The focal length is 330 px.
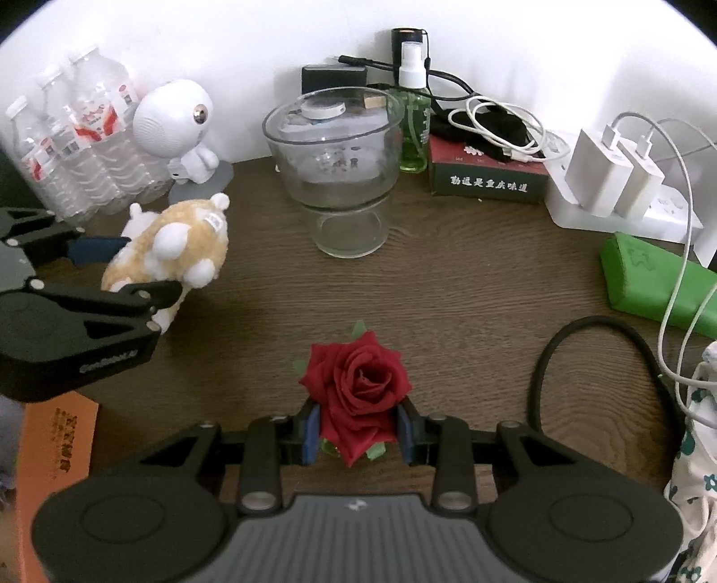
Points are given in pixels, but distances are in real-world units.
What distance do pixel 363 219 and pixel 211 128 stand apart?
0.245 meters

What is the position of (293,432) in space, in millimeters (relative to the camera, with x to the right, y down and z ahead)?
(-20, 34, 99)

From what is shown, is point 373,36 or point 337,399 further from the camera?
point 373,36

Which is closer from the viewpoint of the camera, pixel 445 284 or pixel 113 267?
pixel 113 267

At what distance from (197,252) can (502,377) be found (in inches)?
7.84

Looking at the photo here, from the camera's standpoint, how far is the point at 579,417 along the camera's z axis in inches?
6.89

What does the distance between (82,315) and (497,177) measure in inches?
11.92

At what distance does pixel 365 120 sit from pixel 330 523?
233 mm

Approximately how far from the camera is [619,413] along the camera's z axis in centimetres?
17.1

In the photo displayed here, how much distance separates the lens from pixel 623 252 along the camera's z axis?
0.638ft

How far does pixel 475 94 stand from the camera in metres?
0.252

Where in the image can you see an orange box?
[49,453]

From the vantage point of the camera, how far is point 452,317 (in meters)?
0.219

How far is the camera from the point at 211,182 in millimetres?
314

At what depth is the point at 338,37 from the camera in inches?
8.91

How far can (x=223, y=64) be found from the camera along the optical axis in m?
0.238

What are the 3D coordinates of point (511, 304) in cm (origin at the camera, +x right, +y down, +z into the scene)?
(10.8, -1.4, 21.9)

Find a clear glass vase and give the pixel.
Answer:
(334,165)

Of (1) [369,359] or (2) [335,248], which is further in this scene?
(2) [335,248]
